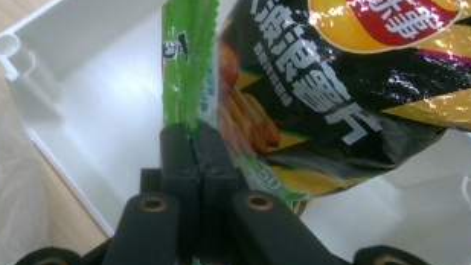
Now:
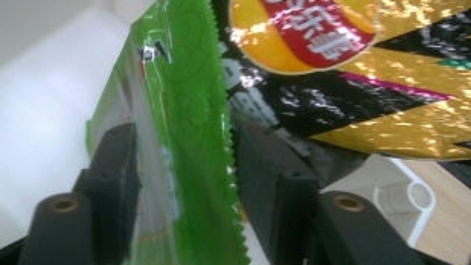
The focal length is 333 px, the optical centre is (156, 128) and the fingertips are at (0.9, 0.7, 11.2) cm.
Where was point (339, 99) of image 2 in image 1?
[413, 75]
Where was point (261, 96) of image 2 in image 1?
[334, 74]
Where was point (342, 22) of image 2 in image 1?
[421, 1]
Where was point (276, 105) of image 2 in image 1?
[349, 82]
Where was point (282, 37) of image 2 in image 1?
[359, 18]
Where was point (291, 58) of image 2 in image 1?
[367, 38]
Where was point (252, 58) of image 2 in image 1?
[327, 39]
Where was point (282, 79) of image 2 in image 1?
[356, 58]
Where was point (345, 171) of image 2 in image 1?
[419, 146]
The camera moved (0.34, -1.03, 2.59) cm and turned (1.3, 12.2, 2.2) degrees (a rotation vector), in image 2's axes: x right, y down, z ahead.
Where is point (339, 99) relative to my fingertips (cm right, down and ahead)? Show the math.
Same point in image 1: (413, 75)
Lens distortion: small, but the parallax is too slight for a reliable depth
Depth ≈ 11.9 cm
Right of the camera = (x - centre x) · depth / focal length = (339 - 156) · 11.9 / 333 = 6.5 cm
Down from the camera = (y - centre y) · depth / focal length = (99 - 128) · 11.9 / 333 = -1.0 cm
From the fingertips = (right, down, depth) - fingertips = (6.5, -1.0, 11.9) - (0.9, 0.7, 11.2) = (5.6, -1.7, 0.7) cm
Would closing now pinch that exact spot? no
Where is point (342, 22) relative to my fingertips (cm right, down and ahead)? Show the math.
Same point in image 1: (421, 1)
Lens distortion: small
Corrected for the turn = (421, 1) rotated by (-1.3, -12.2, -2.2) degrees = (315, 17)
Disparity in x = 315 - 342 = -27 px
Pixels from centre = 315 - 156 = 159 px
Depth = (focal length · move right - pixels from centre · move ahead) / disparity = (333 · 0.34 - 159 · 2.59) / (-27) = (113.22 - 411.81) / (-27) = -298.59 / (-27) = 11.1 cm
Right of the camera = (x - centre x) · depth / focal length = (342 - 156) · 11.1 / 333 = 6.2 cm
Down from the camera = (y - centre y) · depth / focal length = (22 - 128) · 11.1 / 333 = -3.5 cm
From the fingertips = (right, down, depth) - fingertips = (6.2, -3.5, 11.1) - (0.9, 0.7, 11.2) = (5.3, -4.2, -0.1) cm
Would closing now pinch that exact spot? no
